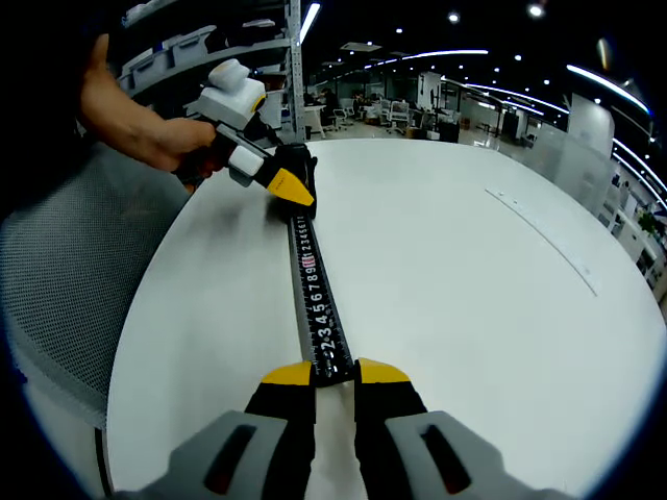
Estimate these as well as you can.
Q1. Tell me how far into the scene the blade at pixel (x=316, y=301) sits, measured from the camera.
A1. 15.6 centimeters

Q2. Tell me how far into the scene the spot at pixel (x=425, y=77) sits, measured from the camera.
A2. 396.2 centimeters

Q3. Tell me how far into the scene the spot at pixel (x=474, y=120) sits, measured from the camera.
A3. 416.9 centimeters

